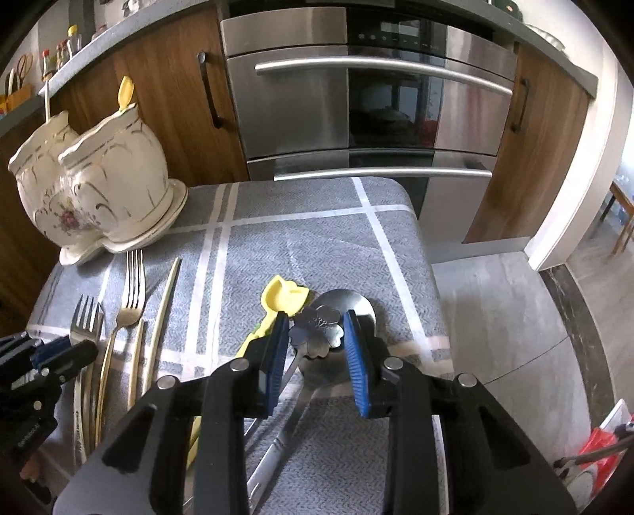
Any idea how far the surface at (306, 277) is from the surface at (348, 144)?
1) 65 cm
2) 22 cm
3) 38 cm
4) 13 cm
3
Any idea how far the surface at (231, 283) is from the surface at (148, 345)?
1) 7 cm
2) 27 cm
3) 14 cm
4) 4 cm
1
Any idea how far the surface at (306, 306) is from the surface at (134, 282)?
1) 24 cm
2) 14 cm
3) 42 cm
2
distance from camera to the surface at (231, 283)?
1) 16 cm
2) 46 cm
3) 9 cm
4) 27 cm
1
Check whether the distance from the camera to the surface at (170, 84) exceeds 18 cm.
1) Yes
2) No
1
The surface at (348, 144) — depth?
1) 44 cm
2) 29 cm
1
